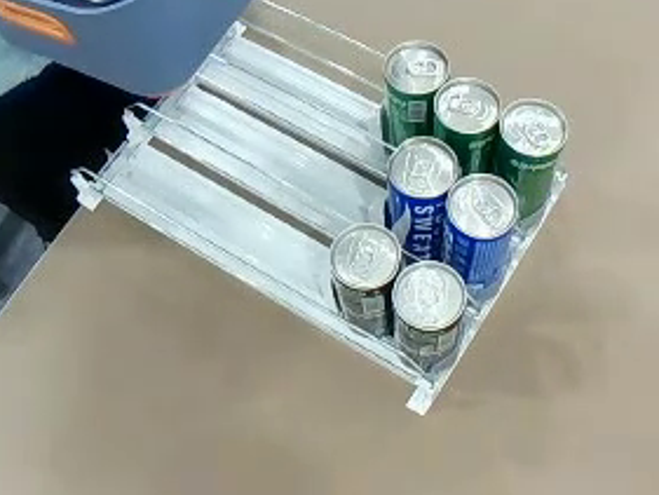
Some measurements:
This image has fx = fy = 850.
(1) From the camera's point of view, is the spot at pixel 439,303 or the spot at pixel 303,367 farther away? Answer in a sentence.
Solution: My answer is the spot at pixel 303,367.
(2) the spot at pixel 155,329 or the spot at pixel 317,43 nearer to camera
Tell me briefly.
Solution: Closer: the spot at pixel 155,329
(3) The spot at pixel 427,116 or the spot at pixel 8,256, which one's closer? Answer in a sentence.
Solution: That would be the spot at pixel 427,116.
(4) Measure the straight-line distance from the spot at pixel 303,367 to the spot at pixel 427,116. Answer in a sentence.
Solution: I'd say 9.1 inches.
(5) distance from camera to the spot at pixel 367,439? Answer in a sentence.
Solution: The spot at pixel 367,439 sits about 26.4 inches away.
